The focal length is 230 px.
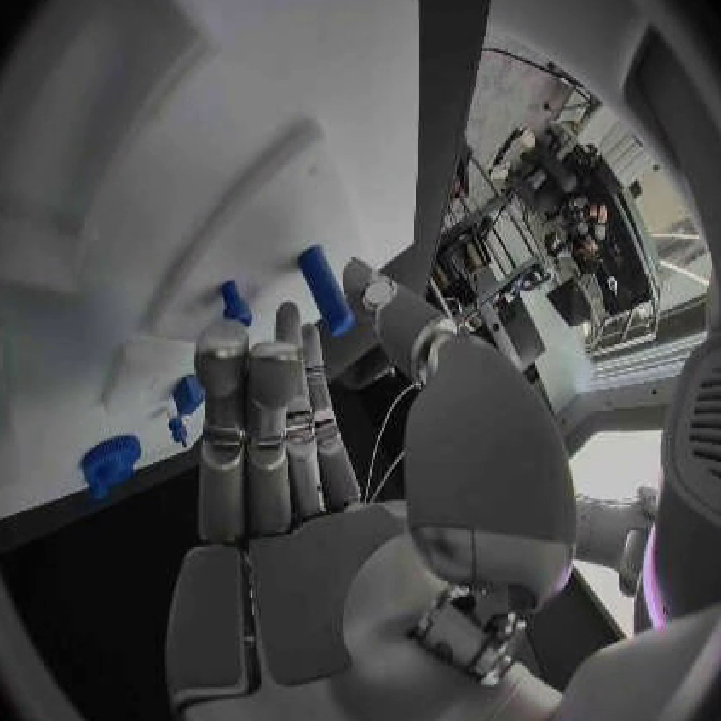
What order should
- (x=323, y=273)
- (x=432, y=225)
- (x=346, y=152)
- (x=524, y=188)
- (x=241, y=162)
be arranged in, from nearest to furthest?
1. (x=241, y=162)
2. (x=346, y=152)
3. (x=323, y=273)
4. (x=432, y=225)
5. (x=524, y=188)

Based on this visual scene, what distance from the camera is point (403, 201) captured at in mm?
147

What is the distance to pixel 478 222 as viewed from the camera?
3.430 feet

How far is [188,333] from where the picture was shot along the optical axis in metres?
0.112

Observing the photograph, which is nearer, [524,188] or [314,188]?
[314,188]

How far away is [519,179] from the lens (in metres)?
1.602

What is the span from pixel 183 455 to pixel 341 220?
0.398m

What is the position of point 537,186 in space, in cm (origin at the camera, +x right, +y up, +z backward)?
(163.3, 132.8, -152.0)

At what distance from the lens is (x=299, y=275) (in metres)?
0.144

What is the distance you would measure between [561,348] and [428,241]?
367.8cm

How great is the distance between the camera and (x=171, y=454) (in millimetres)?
247

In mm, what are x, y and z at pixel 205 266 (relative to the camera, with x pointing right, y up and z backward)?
(-70, 35, -87)

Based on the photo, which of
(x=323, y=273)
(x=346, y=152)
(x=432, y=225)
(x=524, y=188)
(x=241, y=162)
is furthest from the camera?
(x=524, y=188)

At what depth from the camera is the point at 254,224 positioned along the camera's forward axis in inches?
3.47

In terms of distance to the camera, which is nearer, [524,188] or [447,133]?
[447,133]

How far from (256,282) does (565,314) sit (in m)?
3.260

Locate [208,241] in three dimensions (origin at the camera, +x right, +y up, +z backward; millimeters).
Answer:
(-63, 40, -79)

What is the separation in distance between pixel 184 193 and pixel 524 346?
56.30 inches

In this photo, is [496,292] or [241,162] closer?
[241,162]

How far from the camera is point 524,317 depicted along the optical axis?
3.592 ft

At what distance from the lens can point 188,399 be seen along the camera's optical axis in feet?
0.433

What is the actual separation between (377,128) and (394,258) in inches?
5.81

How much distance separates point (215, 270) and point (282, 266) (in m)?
0.041
